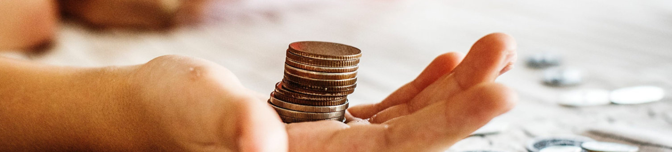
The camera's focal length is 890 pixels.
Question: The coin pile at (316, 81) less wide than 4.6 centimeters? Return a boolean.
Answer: True

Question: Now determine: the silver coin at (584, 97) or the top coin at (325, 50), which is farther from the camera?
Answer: silver coin

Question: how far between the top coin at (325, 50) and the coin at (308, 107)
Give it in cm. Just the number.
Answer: 1.9

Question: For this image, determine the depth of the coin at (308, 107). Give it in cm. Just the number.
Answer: 25.6

